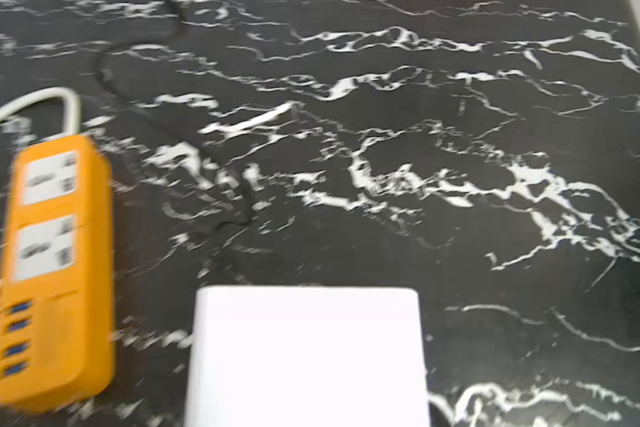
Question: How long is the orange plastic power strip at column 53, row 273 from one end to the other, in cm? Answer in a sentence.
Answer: Measured along its longest side, the orange plastic power strip at column 53, row 273 is about 16.6 cm.

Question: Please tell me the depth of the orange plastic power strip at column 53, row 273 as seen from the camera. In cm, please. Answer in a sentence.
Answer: The orange plastic power strip at column 53, row 273 sits 23.0 cm from the camera.

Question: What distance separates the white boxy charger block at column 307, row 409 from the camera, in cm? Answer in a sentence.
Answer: The camera sees the white boxy charger block at column 307, row 409 at a depth of 7.3 cm.

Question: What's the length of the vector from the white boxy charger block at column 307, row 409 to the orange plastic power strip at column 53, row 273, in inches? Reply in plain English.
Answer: Straight-line distance, the white boxy charger block at column 307, row 409 to the orange plastic power strip at column 53, row 273: 8.4 in.

